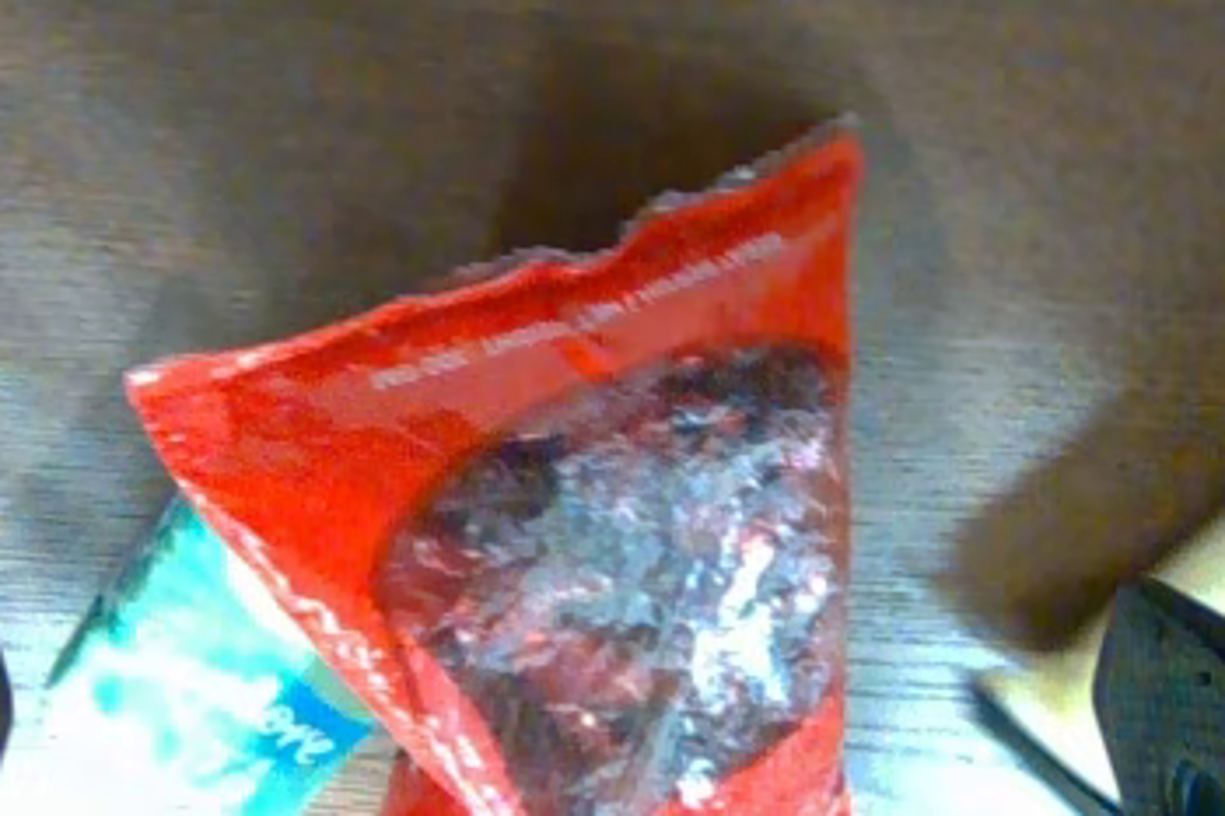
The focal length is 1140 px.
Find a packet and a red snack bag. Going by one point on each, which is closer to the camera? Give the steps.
Packet: pixel (201, 698), depth ≈ 20.1 cm
Red snack bag: pixel (512, 474), depth ≈ 15.5 cm
Compare the depths: 15.5 < 20.1
Closer: red snack bag
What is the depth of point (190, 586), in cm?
19.3
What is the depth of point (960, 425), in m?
0.202
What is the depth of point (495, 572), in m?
0.157
